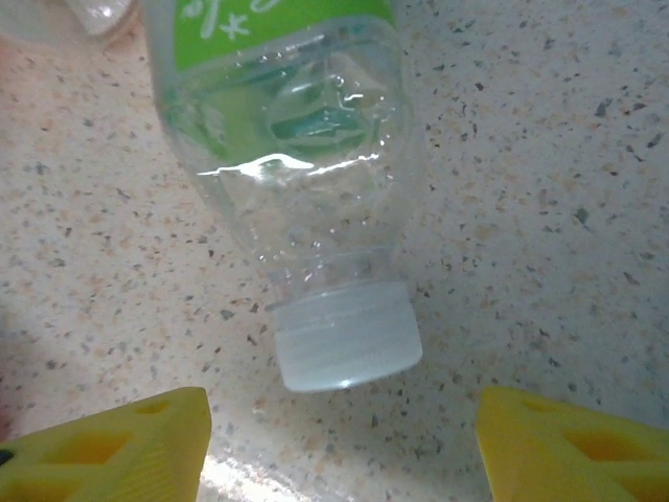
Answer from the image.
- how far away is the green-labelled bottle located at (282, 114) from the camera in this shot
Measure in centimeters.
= 7.8
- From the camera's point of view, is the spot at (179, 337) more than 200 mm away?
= no
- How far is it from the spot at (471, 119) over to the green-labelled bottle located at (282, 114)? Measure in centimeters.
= 7.0
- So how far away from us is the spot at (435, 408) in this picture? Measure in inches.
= 4.6
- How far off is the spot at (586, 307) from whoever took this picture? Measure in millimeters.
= 111
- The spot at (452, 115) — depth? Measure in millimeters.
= 125
